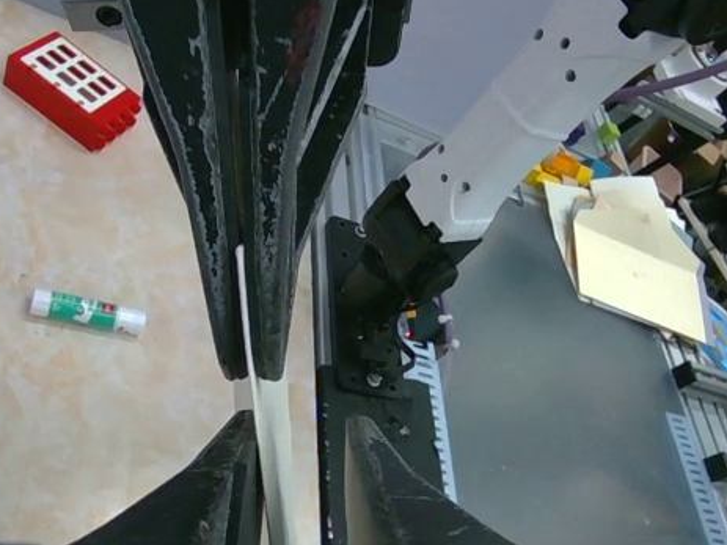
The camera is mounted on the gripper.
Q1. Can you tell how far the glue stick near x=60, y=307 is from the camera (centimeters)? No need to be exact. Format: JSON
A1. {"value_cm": 49}

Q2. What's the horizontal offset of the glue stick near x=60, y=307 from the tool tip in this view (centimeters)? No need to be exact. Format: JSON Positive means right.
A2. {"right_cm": -17}

